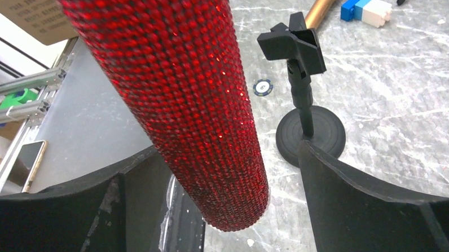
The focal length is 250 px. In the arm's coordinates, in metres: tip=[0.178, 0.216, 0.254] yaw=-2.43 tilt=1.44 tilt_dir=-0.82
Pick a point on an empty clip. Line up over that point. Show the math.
Empty clip: at (294, 44)
Spot straight below the gripper: (291, 218)
Error right in the picture ≈ 0.044 m
Error up in the picture ≈ 0.105 m
Picture right, in the arm's axes = (cos(yaw), sin(yaw)) = (cos(-2.43), sin(-2.43)) = (-0.757, -0.653)
Picture up, in the arm's axes = (-sin(yaw), cos(yaw)) = (0.653, -0.757)
Move = error right · picture right + error up · picture up = 0.044 · (-0.757, -0.653) + 0.105 · (0.653, -0.757) = (0.035, -0.108) m
New position = tip + move = (0.178, 0.216) + (0.035, -0.108) = (0.213, 0.108) m
Distance to move = √(0.035² + (-0.108)²) = 0.114 m
Lined up before moving (within 0.02 m)? 0.114 ≥ 0.02, so no
